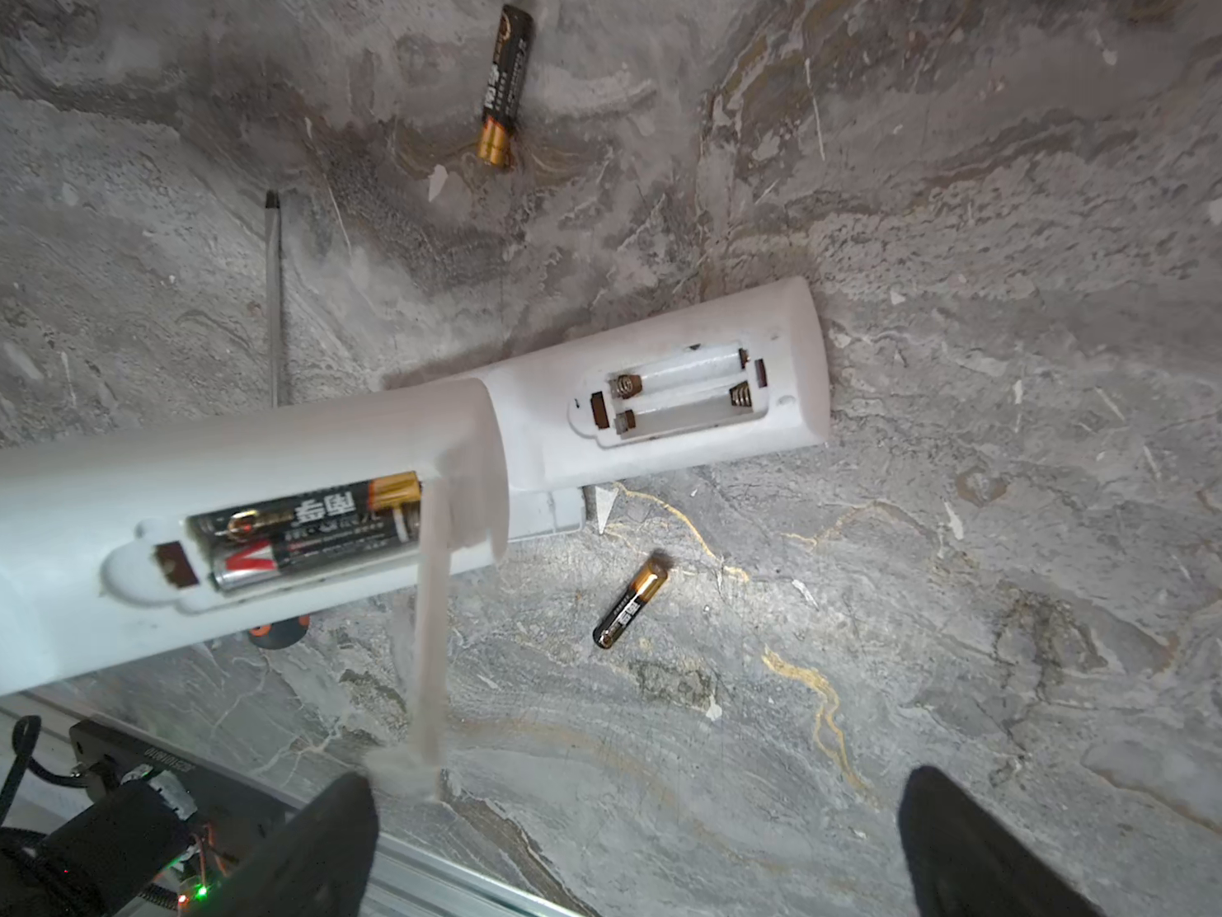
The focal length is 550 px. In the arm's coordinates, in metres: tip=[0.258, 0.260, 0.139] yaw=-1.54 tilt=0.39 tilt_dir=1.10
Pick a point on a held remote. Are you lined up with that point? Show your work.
Held remote: pixel (49, 515)
Going straight down, the gripper lands at: (742, 535)
Gap right in the image ~ -0.112 m
Gap up in the image ~ 0.040 m
Image right, in the arm's axes = (cos(yaw), sin(yaw)) = (cos(-1.54), sin(-1.54)) = (0.031, -1.000)
Image up, in the arm's axes = (-sin(yaw), cos(yaw)) = (1.000, 0.031)
Move = gap right * image right + gap up * image up = -0.112 * (0.031, -1.000) + 0.040 * (1.000, 0.031) = (0.037, 0.113) m
Goal = tip + move = (0.258, 0.260) + (0.037, 0.113) = (0.295, 0.373) m
Distance to move = sqrt(0.037**2 + 0.113**2) = 0.119 m
Lined up (within 0.02 m)? 0.119 >= 0.02, so no
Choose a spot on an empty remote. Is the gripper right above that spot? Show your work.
Empty remote: pixel (693, 378)
Going straight down, the gripper lands at: (742, 535)
Gap right in the image ~ -0.016 m
Gap up in the image ~ 0.056 m
Image right, in the arm's axes = (cos(yaw), sin(yaw)) = (cos(-1.54), sin(-1.54)) = (0.031, -1.000)
Image up, in the arm's axes = (-sin(yaw), cos(yaw)) = (1.000, 0.031)
Move = gap right * image right + gap up * image up = -0.016 * (0.031, -1.000) + 0.056 * (1.000, 0.031) = (0.056, 0.018) m
Goal = tip + move = (0.258, 0.260) + (0.056, 0.018) = (0.314, 0.278) m
Distance to move = sqrt(0.056**2 + 0.018**2) = 0.059 m
Lined up (within 0.02 m)? 0.059 >= 0.02, so no
